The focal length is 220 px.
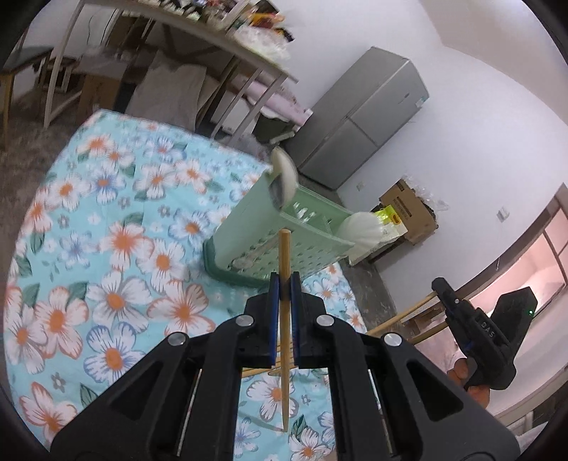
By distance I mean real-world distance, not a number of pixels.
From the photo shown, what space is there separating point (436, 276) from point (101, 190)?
2.092 meters

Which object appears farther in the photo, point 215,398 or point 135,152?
point 135,152

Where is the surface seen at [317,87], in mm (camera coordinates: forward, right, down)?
(2004, 345, -1498)

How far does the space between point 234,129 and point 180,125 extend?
517 mm

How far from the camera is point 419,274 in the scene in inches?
64.83

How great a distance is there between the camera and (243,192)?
0.392 m

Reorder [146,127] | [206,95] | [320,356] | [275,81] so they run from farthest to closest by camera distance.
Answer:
[206,95] → [275,81] → [146,127] → [320,356]

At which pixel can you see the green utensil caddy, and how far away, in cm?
(248,227), 21.7 cm

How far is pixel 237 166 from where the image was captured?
42.8cm

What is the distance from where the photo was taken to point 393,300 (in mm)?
1766

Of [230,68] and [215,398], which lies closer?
[215,398]

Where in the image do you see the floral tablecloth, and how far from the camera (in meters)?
[106,248], 0.177 meters

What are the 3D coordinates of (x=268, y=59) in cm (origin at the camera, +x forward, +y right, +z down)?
(76.0, -7.4, -73.9)

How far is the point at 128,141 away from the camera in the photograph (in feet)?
0.908

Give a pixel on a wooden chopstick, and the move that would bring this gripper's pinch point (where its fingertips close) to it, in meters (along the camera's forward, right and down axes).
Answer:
(285,255), offset (-0.017, 0.000, -0.019)

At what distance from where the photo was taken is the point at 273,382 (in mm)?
213

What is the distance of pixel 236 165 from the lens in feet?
1.404

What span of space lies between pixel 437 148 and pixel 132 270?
2.390m

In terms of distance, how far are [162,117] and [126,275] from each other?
1355 mm

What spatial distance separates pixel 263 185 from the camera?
208mm
